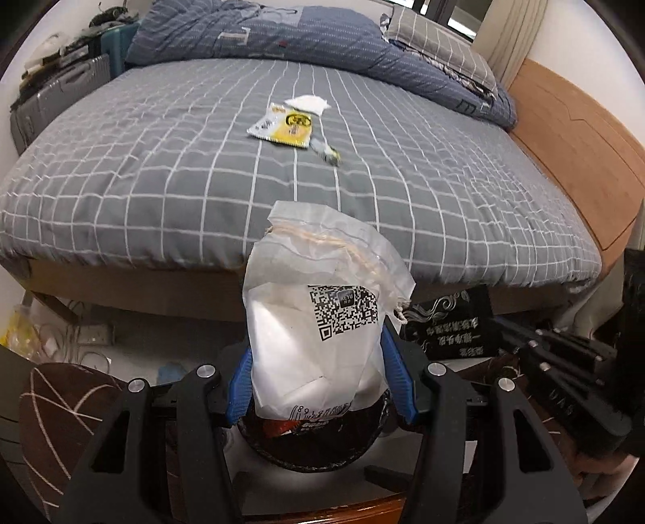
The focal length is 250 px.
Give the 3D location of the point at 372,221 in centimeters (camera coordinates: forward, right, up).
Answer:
(27.0, 5.9, 4.8)

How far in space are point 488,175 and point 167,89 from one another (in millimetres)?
804

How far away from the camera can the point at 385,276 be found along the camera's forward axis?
12.5 cm

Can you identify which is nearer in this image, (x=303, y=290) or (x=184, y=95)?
(x=303, y=290)

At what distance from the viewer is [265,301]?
0.10 meters

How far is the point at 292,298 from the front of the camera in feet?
0.34

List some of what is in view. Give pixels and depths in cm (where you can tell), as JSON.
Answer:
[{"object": "white drawstring bag", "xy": [318, 322], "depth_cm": 10.1}, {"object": "small torn strip", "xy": [327, 153], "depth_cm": 30.1}, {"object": "white tissue", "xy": [309, 105], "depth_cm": 41.2}, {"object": "black trash bin", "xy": [363, 446], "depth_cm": 34.3}, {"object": "red wrapper", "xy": [277, 428]}, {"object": "yellow wrapper", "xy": [287, 127], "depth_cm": 32.7}]

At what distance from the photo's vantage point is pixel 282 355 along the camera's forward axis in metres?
0.10

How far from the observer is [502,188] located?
43.2 cm

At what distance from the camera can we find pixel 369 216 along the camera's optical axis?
27.2cm

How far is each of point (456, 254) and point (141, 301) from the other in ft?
1.66

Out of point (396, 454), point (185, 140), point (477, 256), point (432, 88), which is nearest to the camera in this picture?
point (185, 140)

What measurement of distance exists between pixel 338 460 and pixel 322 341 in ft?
1.24

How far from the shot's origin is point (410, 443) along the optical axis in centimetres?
54.1

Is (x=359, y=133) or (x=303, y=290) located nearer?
(x=303, y=290)

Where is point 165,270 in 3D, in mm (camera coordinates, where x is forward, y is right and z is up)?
(256, -184, -6)

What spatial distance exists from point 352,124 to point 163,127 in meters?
0.33

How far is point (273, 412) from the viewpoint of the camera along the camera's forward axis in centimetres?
8.9
